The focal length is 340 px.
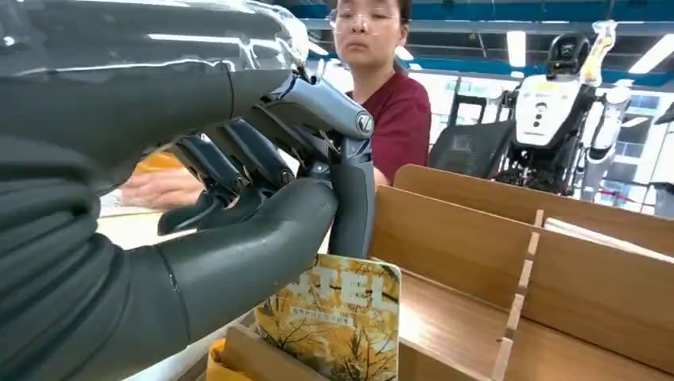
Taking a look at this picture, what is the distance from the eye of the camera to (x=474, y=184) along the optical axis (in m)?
0.206

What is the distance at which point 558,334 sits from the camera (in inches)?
6.37

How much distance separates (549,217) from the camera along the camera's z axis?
185 millimetres

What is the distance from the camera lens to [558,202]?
0.184 metres

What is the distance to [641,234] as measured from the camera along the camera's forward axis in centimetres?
16.5

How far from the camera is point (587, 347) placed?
155 mm

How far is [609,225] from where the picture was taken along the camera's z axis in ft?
0.563
